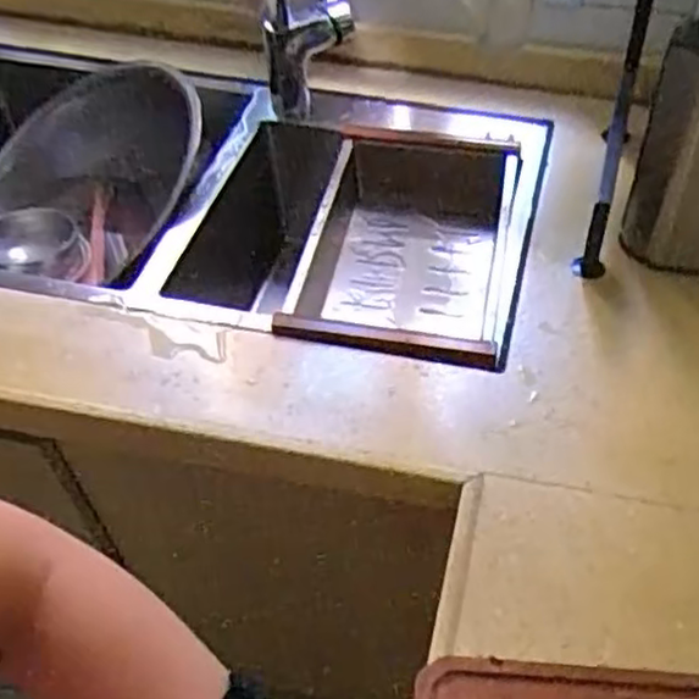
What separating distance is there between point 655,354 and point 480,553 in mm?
253

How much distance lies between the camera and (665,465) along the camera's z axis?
2.007ft

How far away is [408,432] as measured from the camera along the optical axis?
0.66m

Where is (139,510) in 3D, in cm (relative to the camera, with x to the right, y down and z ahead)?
(-17.8, 14.5, 72.1)

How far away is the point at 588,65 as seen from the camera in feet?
3.07

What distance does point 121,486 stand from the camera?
2.362 feet

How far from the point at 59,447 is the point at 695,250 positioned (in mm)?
601

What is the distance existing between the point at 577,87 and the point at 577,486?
55.7 centimetres

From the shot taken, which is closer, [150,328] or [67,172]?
[150,328]

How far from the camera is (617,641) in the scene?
1.697ft

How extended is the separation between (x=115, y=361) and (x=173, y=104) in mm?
468

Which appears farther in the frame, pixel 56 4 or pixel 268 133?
pixel 56 4

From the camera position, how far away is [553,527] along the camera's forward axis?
0.59 metres

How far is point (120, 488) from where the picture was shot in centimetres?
72.0

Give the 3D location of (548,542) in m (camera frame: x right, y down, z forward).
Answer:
(0.152, 0.147, 0.582)

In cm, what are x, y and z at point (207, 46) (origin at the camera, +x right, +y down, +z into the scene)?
(-16.9, -37.6, 109.9)

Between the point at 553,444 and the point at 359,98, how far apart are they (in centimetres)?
54.6

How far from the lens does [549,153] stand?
2.917 ft

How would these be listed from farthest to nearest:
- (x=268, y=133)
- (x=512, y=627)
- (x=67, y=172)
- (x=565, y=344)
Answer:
(x=67, y=172), (x=268, y=133), (x=565, y=344), (x=512, y=627)

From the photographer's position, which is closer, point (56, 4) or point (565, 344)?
point (565, 344)

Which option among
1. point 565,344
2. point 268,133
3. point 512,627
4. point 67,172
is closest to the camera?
point 512,627

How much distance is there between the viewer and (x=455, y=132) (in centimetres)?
95.8

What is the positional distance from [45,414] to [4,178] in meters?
0.52
